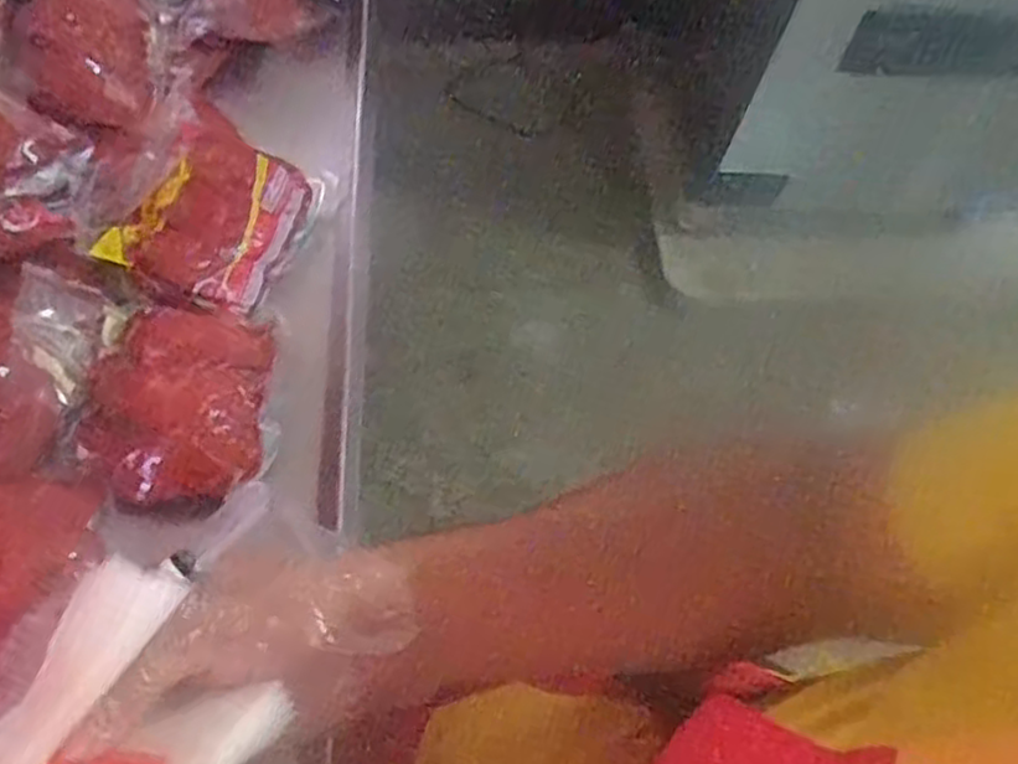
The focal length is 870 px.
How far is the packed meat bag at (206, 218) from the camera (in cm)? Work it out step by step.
Endpoints: (208, 101), (97, 259)
True size ≈ 12.1 cm
Size in the image = √((208 - 97)² + (259 - 101)²) = 193 px
Depth = focal length × true size / size in the image = 870 × 12.1 / 193 = 54.5 cm
